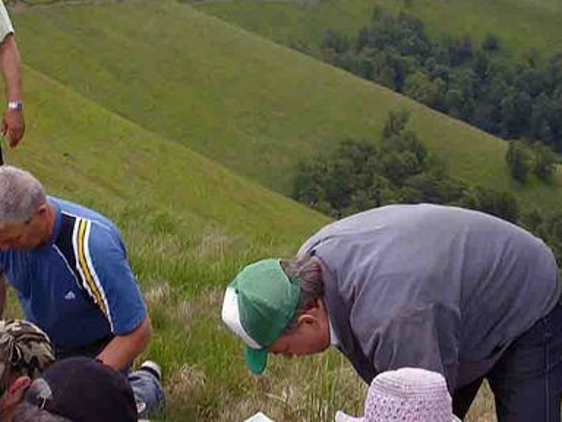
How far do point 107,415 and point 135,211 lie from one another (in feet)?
35.4

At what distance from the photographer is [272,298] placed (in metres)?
3.68

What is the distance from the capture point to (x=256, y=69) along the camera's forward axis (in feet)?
246

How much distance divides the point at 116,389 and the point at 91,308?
8.86 ft

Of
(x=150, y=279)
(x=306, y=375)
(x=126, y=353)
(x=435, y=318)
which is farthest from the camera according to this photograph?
(x=150, y=279)

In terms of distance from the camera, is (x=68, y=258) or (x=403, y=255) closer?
(x=403, y=255)

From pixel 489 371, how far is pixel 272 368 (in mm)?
3051

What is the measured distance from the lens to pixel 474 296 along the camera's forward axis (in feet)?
12.9

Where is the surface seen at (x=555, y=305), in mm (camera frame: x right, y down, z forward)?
(1048, 360, 4154)

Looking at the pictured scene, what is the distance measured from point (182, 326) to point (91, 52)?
6180 centimetres

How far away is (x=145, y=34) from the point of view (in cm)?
7277

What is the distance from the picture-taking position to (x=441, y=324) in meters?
3.72

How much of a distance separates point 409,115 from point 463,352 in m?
74.9

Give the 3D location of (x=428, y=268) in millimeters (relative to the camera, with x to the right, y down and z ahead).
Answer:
(513, 202, 3756)

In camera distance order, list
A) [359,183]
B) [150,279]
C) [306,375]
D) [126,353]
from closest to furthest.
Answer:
[126,353], [306,375], [150,279], [359,183]

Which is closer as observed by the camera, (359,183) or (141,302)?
(141,302)

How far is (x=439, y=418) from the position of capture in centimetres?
311

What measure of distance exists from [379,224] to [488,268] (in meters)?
0.43

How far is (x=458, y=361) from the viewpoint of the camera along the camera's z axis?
3.96 metres

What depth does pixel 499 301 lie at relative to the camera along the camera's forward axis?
13.1ft

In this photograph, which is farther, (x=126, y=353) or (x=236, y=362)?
(x=236, y=362)

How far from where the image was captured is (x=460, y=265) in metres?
3.85

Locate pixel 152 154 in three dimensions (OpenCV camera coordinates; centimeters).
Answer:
(-535, -235, 4325)
